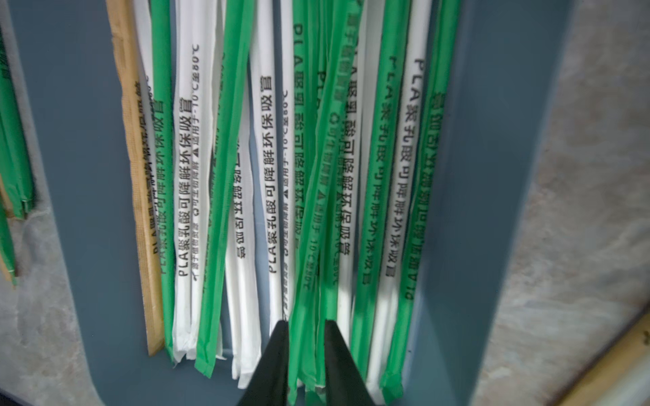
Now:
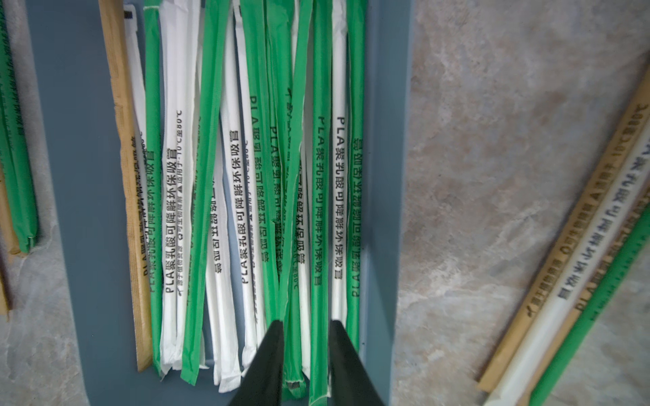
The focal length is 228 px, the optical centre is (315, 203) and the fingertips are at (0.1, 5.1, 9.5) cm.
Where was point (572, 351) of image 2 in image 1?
out of view
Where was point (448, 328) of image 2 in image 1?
[521, 345]
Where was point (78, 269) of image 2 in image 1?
[76, 243]
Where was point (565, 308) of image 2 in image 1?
out of view
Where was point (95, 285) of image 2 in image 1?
[98, 261]
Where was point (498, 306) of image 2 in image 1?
[596, 326]
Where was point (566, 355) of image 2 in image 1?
out of view
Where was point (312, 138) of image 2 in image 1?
[376, 89]
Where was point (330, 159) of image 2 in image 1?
[398, 121]
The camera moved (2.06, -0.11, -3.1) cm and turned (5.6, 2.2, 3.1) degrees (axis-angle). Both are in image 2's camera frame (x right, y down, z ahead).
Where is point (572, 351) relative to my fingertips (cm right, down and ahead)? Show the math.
Same point in image 1: out of view, so can't triangulate
Depth by eye ≈ 13.1 cm
Right of the camera ≈ 14.8 cm
Down from the camera ≈ 7.9 cm
From the fingertips = (right, down, depth) - fingertips = (14.8, 7.9, 13.1) - (0.1, 5.1, 9.5) = (14.7, 2.8, 3.6) cm
Would closing now pinch that exact spot? no
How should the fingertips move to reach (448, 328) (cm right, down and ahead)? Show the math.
Same point in image 1: (521, 345)
Lens distortion: small
Without the rotation = (521, 345) rotated by (-5.6, -2.2, -3.1) degrees = (526, 360)
Shift in x = 526 - 448 = 78 px
Pixels from centre = 526 - 315 = 211 px
Depth = (focal length × move right - pixels from centre × move ahead) / shift = (228 × 2.06 - 211 × (-3.1)) / 78 = (469.68 - (-654.1)) / 78 = 1123.78 / 78 = 14.4 cm
Right of the camera ≈ 8.4 cm
Down from the camera ≈ 7.4 cm
From the fingertips = (right, down, depth) - fingertips = (8.4, 7.4, 14.4) - (0.1, 5.1, 9.5) = (8.3, 2.3, 4.9) cm
Would closing now pinch that exact spot? no
